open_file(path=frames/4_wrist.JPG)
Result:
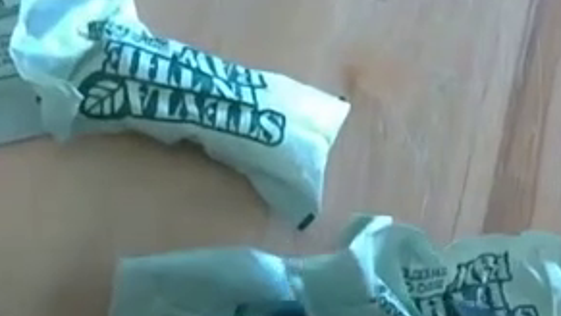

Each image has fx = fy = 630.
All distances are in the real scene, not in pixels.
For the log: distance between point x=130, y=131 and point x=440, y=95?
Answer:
Around 6.3 centimetres, point to point.
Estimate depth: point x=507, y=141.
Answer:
The depth is 13.1 centimetres.
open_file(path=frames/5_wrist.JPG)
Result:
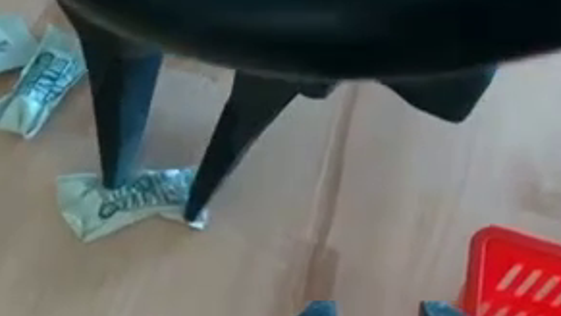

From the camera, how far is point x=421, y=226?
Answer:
About 25.9 centimetres from the camera.
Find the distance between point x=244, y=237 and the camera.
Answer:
Somewhere near 24.5 centimetres.
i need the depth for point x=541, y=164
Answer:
About 28.7 centimetres from the camera.
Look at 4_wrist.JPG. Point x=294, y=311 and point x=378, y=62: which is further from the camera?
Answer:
point x=378, y=62
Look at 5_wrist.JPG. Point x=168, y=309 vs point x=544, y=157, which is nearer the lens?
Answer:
Pretty sure it's point x=168, y=309.
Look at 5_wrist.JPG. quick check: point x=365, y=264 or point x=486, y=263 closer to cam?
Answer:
The closer one is point x=486, y=263.
